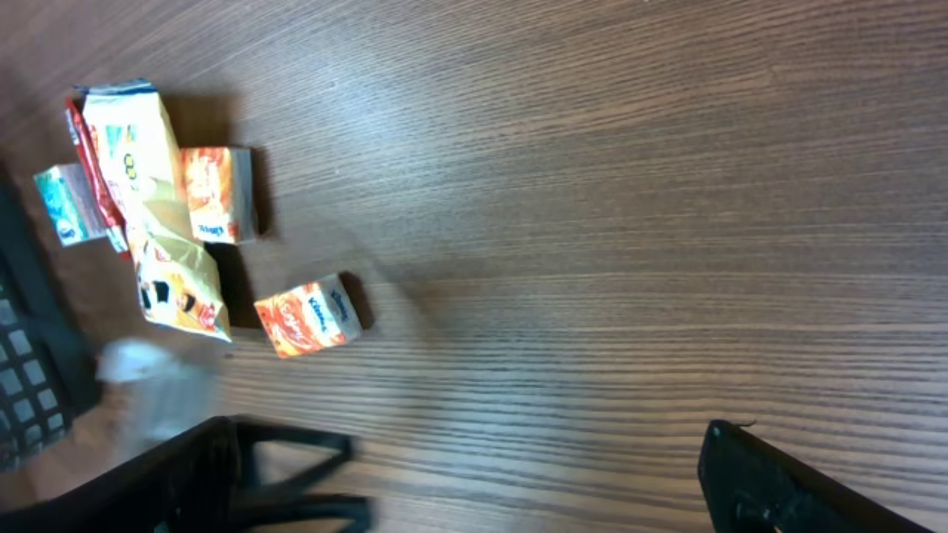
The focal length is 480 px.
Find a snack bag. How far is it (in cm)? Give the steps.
Location: (307, 316)
Edges: (298, 288), (319, 348)
Size in the image = sqrt((319 - 298)^2 + (348 - 288)^2) = 64 px
Real size ≈ 4.9 cm
Distance from the camera = focal length * real size / size in the image = 480 * 4.9 / 64 = 36.8 cm
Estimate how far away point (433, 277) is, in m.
0.338
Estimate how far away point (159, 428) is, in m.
0.547
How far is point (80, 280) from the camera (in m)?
0.528
